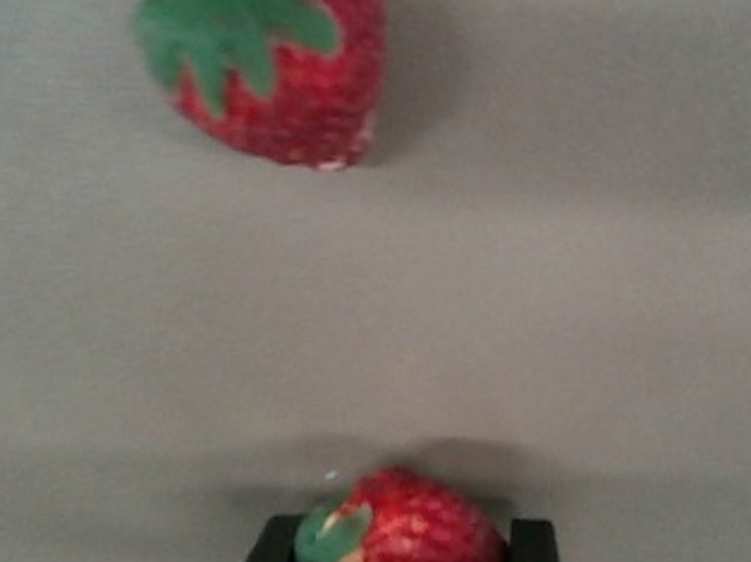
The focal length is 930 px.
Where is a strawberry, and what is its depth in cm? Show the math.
Position in the image: (259, 27)
Endpoints: (141, 5), (384, 56)
Span in pixels = sqrt((384 - 141)**2 + (56 - 5)**2) = 248 px
Real span ~ 3.0 cm
Distance = focal length * real span / span in pixels = 930 * 3.0 / 248 = 11.2 cm
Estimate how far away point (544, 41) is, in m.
0.134
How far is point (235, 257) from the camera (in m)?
0.145
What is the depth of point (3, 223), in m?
0.144
